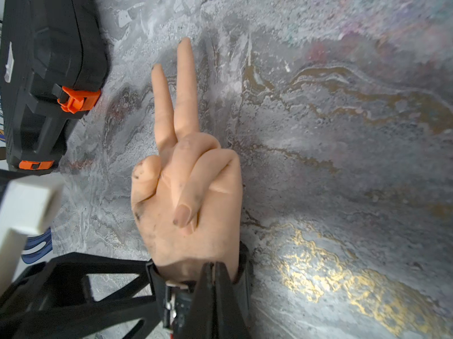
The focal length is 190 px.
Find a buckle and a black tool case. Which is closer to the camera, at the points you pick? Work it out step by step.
Buckle: at (83, 99), depth ≈ 27.9 cm
Black tool case: at (53, 66), depth ≈ 23.1 cm
Compare the depths: 23.1 < 27.9
Answer: black tool case
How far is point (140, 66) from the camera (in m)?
0.234
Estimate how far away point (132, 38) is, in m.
0.242
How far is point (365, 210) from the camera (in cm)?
10.7
